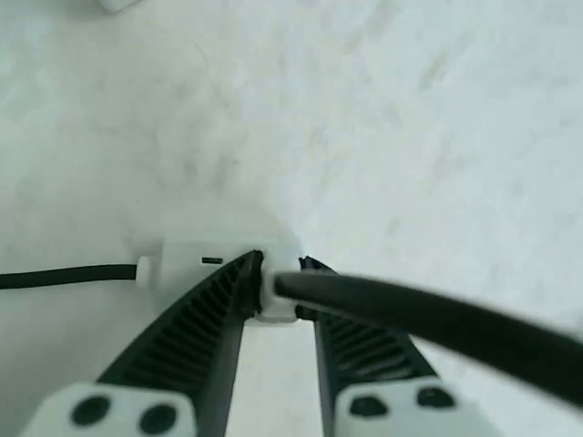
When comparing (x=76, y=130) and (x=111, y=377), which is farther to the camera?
(x=76, y=130)

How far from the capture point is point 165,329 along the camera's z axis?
9.7cm

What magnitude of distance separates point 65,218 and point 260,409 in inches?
3.78

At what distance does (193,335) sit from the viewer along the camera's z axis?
0.097m

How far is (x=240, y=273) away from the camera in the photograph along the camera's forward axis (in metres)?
0.124

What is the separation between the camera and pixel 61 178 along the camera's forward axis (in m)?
0.146

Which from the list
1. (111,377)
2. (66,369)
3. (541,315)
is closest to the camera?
(111,377)

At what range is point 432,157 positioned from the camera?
0.529ft

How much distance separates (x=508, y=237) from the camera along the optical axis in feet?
0.531

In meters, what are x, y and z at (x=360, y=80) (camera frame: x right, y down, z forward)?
(0.024, -0.054, 0.161)

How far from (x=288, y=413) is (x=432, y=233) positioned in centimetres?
8.5

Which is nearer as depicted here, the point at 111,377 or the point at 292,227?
the point at 111,377

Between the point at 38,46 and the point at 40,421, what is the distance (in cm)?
13.6

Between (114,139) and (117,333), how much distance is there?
0.226 ft

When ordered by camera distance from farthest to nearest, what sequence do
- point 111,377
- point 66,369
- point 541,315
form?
point 541,315 → point 66,369 → point 111,377

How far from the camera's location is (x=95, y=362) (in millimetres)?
141

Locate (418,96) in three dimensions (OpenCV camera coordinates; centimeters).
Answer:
(4.7, -4.8, 16.3)

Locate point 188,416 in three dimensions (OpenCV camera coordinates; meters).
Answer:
(-0.020, 0.035, 0.073)

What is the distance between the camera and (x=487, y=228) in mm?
161

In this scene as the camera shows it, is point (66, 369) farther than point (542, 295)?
No

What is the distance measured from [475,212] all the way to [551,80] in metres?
0.066

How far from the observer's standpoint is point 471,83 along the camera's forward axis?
16.6 cm

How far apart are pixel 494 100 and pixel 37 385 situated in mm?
199
